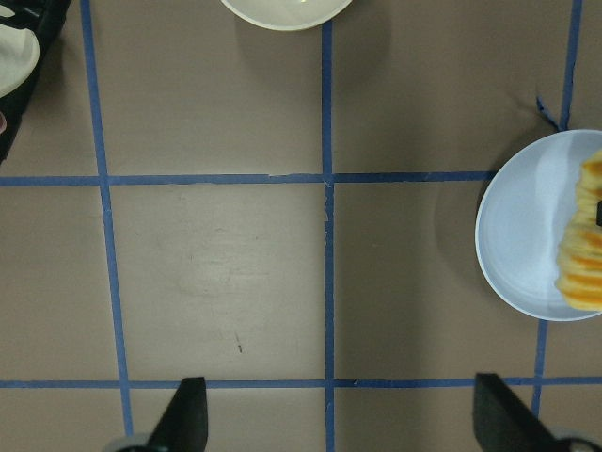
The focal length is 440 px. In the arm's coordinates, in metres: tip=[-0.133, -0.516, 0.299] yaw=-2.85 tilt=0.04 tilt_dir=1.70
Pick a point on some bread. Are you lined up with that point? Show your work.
Bread: at (579, 253)
Where the gripper would land: (318, 236)
Offset right in the image ≈ 0.251 m
Offset up in the image ≈ -0.013 m
Image right, in the arm's axes = (cos(yaw), sin(yaw)) = (cos(-2.85), sin(-2.85)) = (-0.958, -0.287)
Image up, in the arm's axes = (-sin(yaw), cos(yaw)) = (0.287, -0.958)
Move = offset right · image right + offset up · image up = 0.251 · (-0.958, -0.287) + (-0.013) · (0.287, -0.958) = (-0.244, -0.060) m
New position = tip + move = (-0.133, -0.516) + (-0.244, -0.060) = (-0.377, -0.576) m
Distance to move = √((-0.244)² + (-0.060)²) = 0.251 m
Lined up (within 0.02 m)? 0.251 ≥ 0.02, so no
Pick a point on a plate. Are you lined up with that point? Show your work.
Plate: at (528, 207)
Where the gripper would land: (318, 236)
Offset right in the image ≈ 0.222 m
Offset up in the image ≈ 0.027 m
Image right, in the arm's axes = (cos(yaw), sin(yaw)) = (cos(-2.85), sin(-2.85)) = (-0.958, -0.287)
Image up, in the arm's axes = (-sin(yaw), cos(yaw)) = (0.287, -0.958)
Move = offset right · image right + offset up · image up = 0.222 · (-0.958, -0.287) + 0.027 · (0.287, -0.958) = (-0.205, -0.090) m
New position = tip + move = (-0.133, -0.516) + (-0.205, -0.090) = (-0.338, -0.606) m
Distance to move = √((-0.205)² + (-0.090)²) = 0.224 m
Lined up (within 0.02 m)? 0.224 ≥ 0.02, so no
